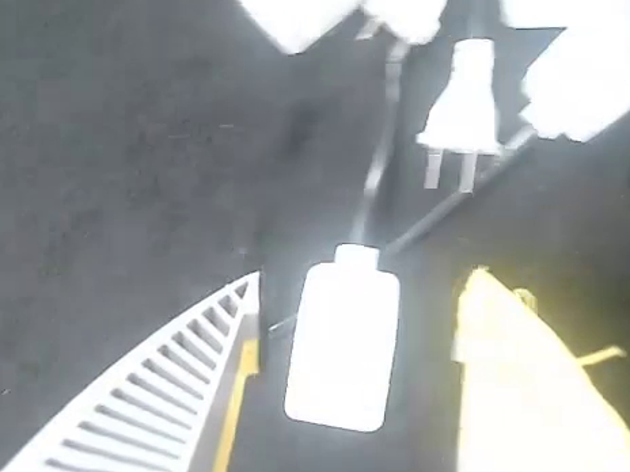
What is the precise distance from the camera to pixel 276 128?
0.22 meters

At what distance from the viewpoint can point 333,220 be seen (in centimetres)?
21.1

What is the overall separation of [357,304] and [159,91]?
0.361ft

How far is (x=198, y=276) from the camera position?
219 mm

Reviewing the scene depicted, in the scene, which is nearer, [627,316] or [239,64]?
[627,316]

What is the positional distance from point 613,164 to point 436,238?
6.0 cm

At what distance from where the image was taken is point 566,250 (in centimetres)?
19.5

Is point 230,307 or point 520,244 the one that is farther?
point 520,244

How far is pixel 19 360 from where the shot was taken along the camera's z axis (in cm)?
23.0

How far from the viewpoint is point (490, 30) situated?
20.3cm

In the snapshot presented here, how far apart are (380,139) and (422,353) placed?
2.85 inches

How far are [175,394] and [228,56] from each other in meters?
0.16

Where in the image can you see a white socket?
(342, 345)

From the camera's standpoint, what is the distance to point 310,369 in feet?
0.60

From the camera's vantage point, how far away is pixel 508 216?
199 mm

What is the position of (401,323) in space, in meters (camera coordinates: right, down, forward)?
(0.028, 0.029, 0.203)

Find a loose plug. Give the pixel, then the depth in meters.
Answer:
[460,115], 0.192 meters

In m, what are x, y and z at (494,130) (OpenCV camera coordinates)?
(0.058, -0.034, 0.198)
